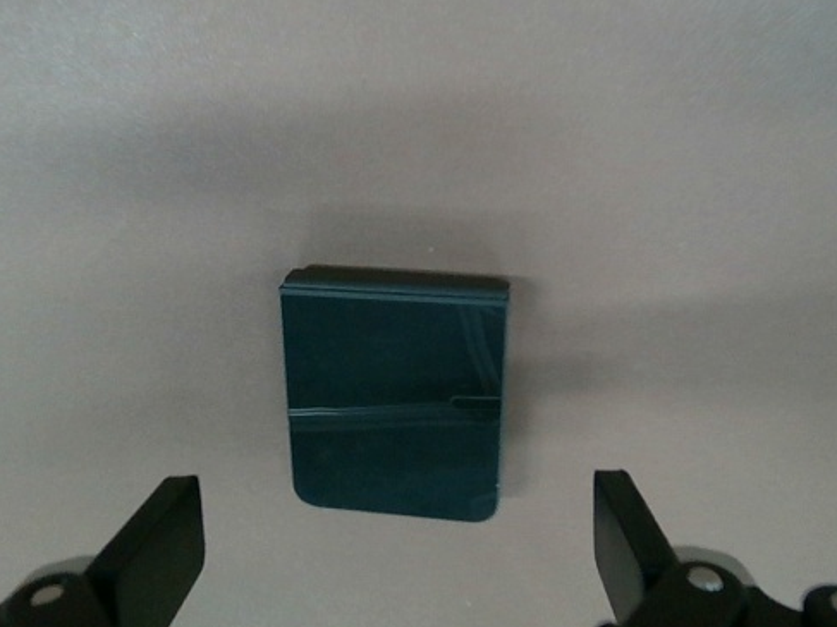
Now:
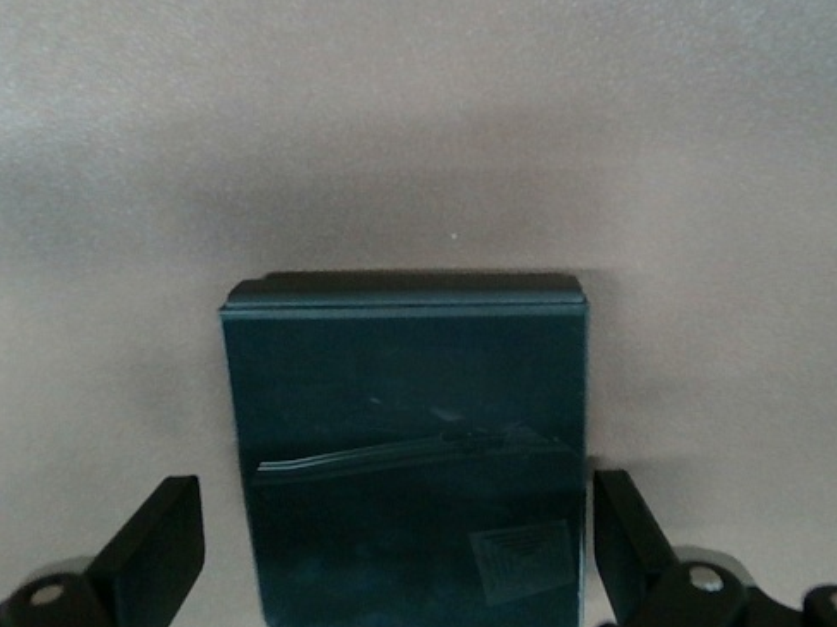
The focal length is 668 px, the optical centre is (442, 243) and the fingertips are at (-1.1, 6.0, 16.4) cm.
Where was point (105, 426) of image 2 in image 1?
[194, 358]
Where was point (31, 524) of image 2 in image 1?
[139, 421]
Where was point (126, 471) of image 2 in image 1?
[205, 389]
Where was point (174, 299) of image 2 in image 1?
[248, 277]
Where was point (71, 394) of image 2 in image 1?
[174, 334]
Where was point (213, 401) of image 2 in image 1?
[268, 344]
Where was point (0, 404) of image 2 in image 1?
[127, 338]
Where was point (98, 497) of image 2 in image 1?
[186, 404]
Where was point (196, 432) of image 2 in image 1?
[255, 365]
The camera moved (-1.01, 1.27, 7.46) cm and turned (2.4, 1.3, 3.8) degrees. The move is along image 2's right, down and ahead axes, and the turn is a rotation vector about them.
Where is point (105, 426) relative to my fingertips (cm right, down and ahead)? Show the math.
In image 1: (194, 358)
Lens distortion: small
Without the rotation = (194, 358) rotated by (-2.4, -1.3, -3.8) degrees = (184, 405)
Shift in x = 184 − 105 = 79 px
Pixels from centre = 184 − 442 = -258 px
Depth = (focal length × move right − pixels from centre × move ahead) / shift = (668 × (-1.01) − (-258) × 7.46) / 79 = (-674.68 − (-1924.68)) / 79 = 1250 / 79 = 15.8 cm
Right of the camera = (x − centre x) × depth / focal length = (105 − 442) × 15.8 / 668 = -8.0 cm
Down from the camera = (y − centre y) × depth / focal length = (426 − 243) × 15.8 / 668 = 4.3 cm
Offset = (right, down, depth) − fingertips = (-8.0, 4.3, 15.8) − (-1.1, 6.0, 16.4) = (-6.9, -1.7, -0.6) cm
Is that point where the fingertips would close? no
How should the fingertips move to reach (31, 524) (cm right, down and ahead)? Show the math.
In image 1: (139, 421)
Lens distortion: small
Without the rotation = (139, 421) rotated by (-2.4, -1.3, -3.8) degrees = (130, 474)
Shift in x = 130 − 31 = 99 px
Pixels from centre = 130 − 442 = -312 px
Depth = (focal length × move right − pixels from centre × move ahead) / shift = (668 × (-1.01) − (-312) × 7.46) / 99 = (-674.68 − (-2327.52)) / 99 = 1652.84 / 99 = 16.7 cm
Right of the camera ≈ -10.4 cm
Down from the camera ≈ 7.2 cm
Offset = (right, down, depth) − fingertips = (-10.4, 7.2, 16.7) − (-1.1, 6.0, 16.4) = (-9.3, 1.2, 0.3) cm
Is that point where the fingertips would close? no
